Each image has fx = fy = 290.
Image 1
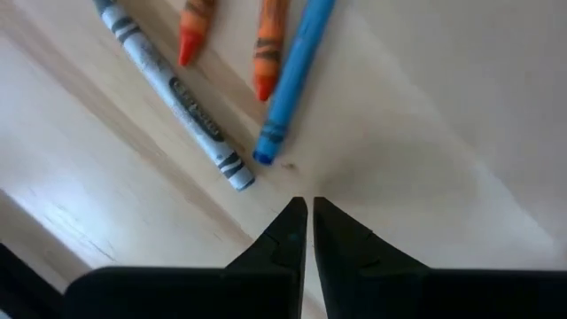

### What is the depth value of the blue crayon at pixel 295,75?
about 9.8 cm

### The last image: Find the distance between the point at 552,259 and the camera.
about 10.9 cm

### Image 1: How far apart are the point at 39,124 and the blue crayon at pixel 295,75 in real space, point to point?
about 11.1 cm

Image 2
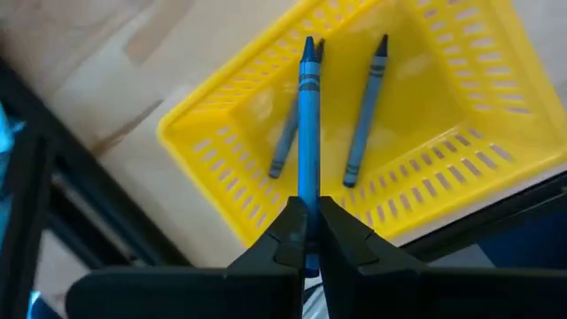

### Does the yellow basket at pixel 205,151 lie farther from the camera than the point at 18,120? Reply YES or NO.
NO

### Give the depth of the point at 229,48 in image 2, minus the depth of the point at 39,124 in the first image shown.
6.1 cm

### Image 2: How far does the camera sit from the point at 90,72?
about 20.6 cm

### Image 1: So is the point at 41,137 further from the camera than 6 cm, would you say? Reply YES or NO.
YES

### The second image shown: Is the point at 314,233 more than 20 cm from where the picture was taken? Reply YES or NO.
NO

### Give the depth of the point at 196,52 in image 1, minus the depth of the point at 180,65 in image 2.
-8.6 cm

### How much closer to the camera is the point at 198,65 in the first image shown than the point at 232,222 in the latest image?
4.9 cm

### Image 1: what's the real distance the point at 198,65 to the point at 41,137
about 7.8 cm

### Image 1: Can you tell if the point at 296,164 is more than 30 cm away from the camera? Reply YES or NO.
NO

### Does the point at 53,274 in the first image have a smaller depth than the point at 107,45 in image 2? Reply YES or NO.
YES

